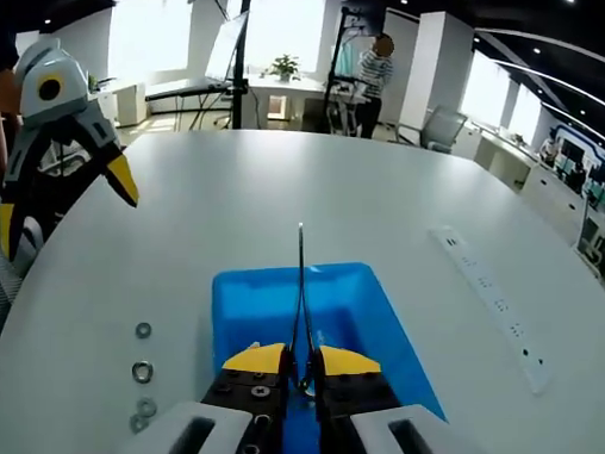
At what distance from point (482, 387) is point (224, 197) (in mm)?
394

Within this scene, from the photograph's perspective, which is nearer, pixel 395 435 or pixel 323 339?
pixel 395 435

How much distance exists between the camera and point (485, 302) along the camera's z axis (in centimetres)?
24.2

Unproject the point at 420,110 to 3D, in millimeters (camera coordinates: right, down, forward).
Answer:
(1893, -1887, 3416)

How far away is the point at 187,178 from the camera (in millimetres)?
386

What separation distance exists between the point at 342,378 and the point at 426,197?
453 millimetres

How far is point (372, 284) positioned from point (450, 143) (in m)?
2.308

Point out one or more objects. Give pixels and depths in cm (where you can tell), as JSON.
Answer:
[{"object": "container", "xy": [256, 312], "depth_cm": 19.4}, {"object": "tweezers", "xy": [300, 287]}]

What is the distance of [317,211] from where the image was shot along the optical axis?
351 mm

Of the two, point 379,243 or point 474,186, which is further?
point 474,186

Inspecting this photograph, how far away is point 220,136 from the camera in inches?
22.92

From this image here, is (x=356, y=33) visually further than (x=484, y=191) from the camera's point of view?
Yes

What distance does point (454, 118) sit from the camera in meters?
1.901

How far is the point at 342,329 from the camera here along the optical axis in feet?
0.659

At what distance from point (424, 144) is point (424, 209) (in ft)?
6.867

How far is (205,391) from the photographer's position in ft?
0.467

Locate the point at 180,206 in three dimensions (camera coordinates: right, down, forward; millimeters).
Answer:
(-169, -29, 319)

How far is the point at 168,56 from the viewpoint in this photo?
9.869ft
